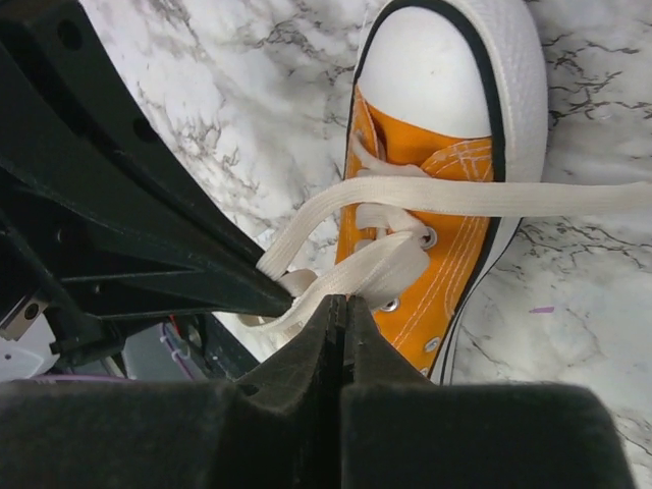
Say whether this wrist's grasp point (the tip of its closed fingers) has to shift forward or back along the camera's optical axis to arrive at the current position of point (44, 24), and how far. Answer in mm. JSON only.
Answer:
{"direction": "back", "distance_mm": 25}

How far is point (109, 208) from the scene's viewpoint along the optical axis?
5.39 inches

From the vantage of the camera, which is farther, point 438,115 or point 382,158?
point 382,158

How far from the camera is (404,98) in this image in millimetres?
149

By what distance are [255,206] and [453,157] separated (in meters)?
0.224

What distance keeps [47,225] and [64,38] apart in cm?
5.7

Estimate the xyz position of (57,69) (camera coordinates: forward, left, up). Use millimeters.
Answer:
(127, 73, 48)

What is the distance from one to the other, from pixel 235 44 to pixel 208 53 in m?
0.037

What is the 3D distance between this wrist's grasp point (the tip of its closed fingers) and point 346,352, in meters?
0.055

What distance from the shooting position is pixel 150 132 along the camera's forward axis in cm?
15.2

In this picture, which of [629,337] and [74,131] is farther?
[629,337]

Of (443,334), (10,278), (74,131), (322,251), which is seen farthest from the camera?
(322,251)

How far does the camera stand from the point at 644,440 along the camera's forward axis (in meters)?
0.169

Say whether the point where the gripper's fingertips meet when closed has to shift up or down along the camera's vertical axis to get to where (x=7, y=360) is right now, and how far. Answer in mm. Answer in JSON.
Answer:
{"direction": "down", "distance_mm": 90}

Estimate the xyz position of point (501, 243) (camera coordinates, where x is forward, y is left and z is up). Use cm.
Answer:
(17.1, -7.0, 0.0)

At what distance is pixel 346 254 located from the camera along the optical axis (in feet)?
0.670

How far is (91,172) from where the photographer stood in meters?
0.134

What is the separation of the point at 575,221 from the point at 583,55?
0.060 metres

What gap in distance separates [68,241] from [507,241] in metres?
0.162

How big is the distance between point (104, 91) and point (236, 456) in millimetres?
135

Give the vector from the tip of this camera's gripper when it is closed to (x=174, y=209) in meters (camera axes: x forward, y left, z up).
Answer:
(0.005, 0.058, 0.032)

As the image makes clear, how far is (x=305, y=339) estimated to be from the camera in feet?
0.333

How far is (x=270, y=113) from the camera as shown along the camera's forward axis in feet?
0.948

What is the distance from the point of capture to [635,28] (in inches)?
5.06

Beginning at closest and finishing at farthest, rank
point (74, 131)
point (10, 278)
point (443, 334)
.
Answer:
point (74, 131) < point (10, 278) < point (443, 334)

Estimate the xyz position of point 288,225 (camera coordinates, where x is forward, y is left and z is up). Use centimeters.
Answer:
(16.1, 1.3, 0.7)

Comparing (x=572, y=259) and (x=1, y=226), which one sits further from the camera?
(x=572, y=259)
